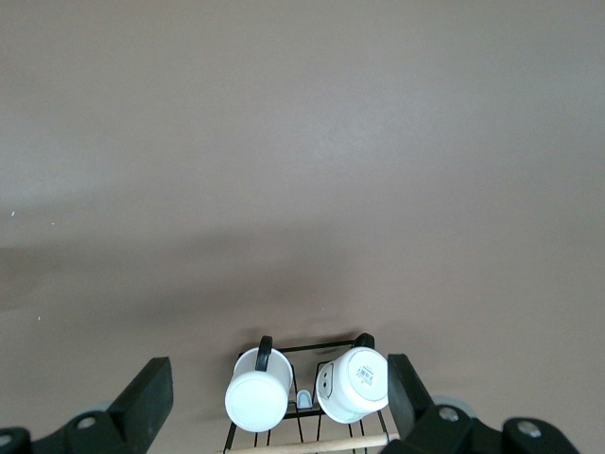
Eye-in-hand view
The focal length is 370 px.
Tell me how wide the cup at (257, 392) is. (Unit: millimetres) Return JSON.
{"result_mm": 80}

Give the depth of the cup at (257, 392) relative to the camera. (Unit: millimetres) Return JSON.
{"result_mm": 495}

